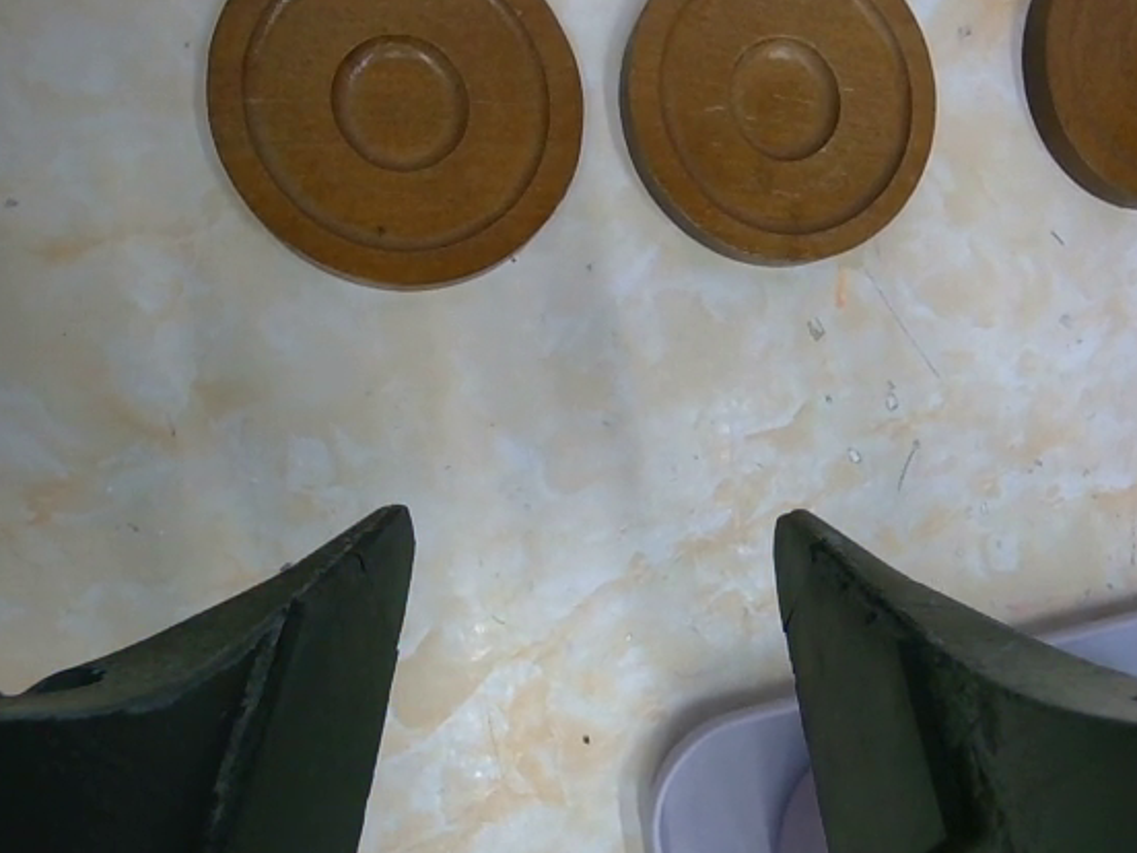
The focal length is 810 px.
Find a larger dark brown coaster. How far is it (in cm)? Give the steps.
Position in the image: (398, 95)
Opposite edges: (211, 110), (581, 110)
Apparent size = 581 - 211 = 370 px
Actual size ≈ 10.8 cm
Distance = focal length * actual size / apparent size = 810 * 10.8 / 370 = 23.6 cm
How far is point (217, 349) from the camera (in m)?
0.24
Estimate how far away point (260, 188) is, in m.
0.23
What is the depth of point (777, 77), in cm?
26.7
